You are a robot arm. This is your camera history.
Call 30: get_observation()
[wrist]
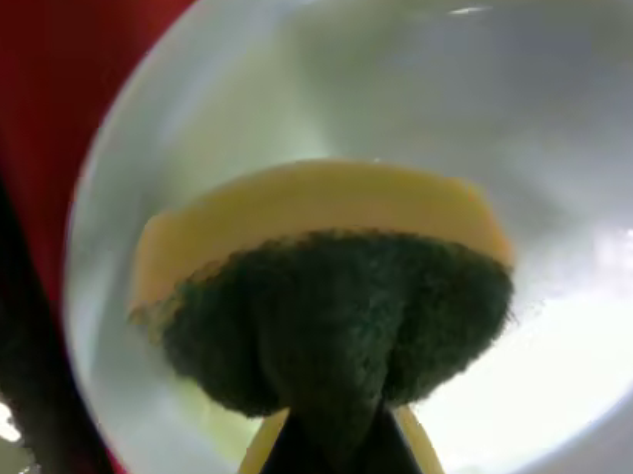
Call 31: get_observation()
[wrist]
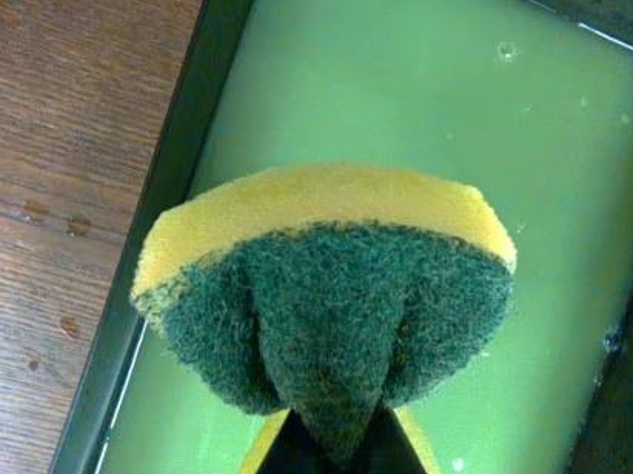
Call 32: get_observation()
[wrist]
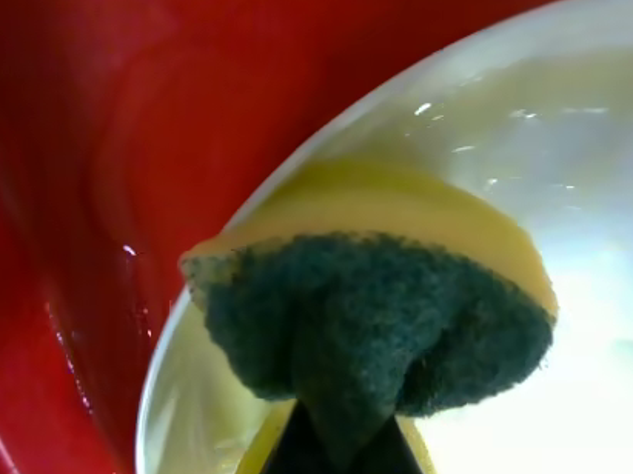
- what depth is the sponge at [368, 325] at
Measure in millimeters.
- 77 millimetres
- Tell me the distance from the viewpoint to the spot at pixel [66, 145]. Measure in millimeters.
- 84 millimetres
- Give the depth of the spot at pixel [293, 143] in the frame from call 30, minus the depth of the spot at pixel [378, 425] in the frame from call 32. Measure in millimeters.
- 42 millimetres
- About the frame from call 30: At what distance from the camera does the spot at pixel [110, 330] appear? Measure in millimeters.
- 130 millimetres
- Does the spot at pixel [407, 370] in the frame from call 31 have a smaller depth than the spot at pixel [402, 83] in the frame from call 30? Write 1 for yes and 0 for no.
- 1
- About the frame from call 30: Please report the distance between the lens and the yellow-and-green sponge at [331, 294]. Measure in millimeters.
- 79 millimetres
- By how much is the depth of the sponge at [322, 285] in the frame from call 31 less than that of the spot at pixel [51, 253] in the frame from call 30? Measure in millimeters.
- 54 millimetres
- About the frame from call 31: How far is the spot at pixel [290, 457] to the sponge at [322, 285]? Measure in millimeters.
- 24 millimetres
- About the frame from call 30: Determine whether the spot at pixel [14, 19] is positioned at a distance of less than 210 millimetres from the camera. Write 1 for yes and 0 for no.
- 1
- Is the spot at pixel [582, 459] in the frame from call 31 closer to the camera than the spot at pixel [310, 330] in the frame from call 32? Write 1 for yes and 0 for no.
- 0
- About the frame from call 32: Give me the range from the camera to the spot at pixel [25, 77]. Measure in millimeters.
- 79 millimetres
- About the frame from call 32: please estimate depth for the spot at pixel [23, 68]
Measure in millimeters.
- 79 millimetres
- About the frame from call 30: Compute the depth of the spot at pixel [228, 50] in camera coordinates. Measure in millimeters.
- 110 millimetres
